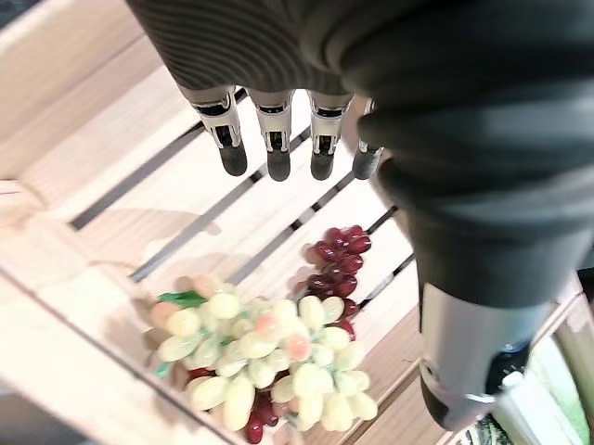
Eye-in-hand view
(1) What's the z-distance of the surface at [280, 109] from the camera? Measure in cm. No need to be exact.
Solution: About 13 cm
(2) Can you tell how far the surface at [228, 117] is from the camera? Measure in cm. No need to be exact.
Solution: About 13 cm
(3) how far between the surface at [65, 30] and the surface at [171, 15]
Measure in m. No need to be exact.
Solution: About 0.17 m
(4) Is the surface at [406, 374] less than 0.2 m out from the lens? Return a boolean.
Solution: False
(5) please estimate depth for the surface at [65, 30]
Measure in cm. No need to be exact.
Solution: About 17 cm
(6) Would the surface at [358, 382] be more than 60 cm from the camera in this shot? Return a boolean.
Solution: False
